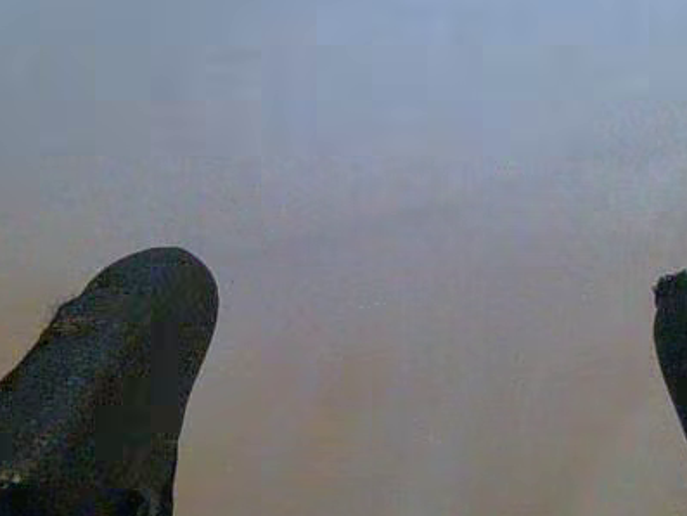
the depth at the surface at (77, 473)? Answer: About 6.5 cm
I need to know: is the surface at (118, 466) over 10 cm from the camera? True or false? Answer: False
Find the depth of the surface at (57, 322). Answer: About 7.7 cm
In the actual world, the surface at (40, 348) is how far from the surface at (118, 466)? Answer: About 1.4 cm
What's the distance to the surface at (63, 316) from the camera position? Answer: About 7.8 cm
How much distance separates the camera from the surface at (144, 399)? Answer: About 7.5 cm
